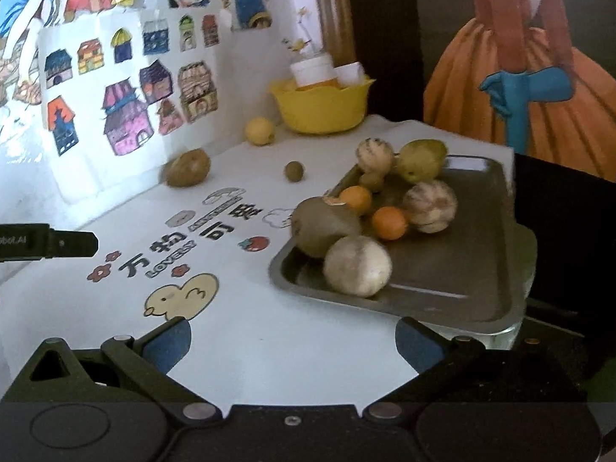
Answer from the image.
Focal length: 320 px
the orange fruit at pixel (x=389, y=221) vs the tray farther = The orange fruit.
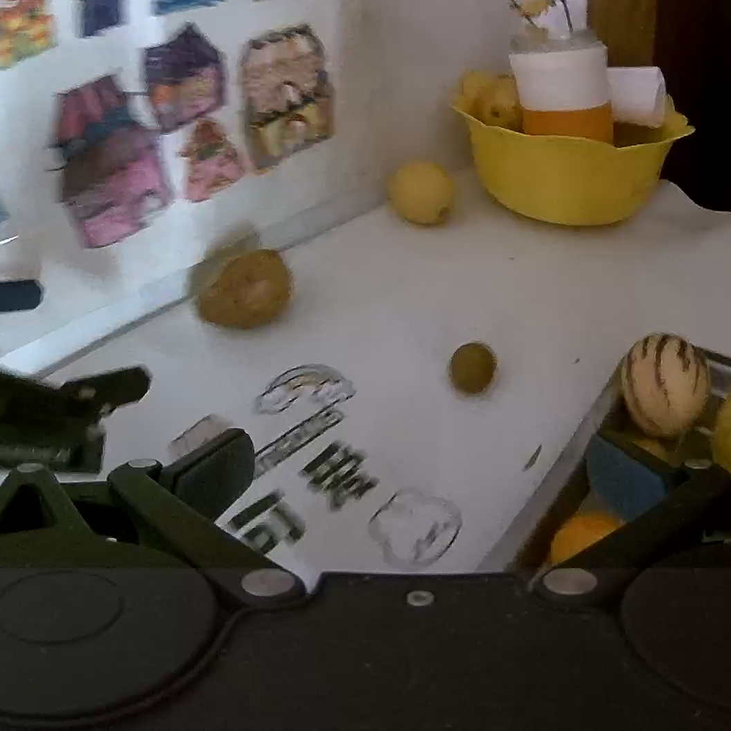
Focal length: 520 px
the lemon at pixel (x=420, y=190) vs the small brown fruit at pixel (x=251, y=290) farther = The lemon.
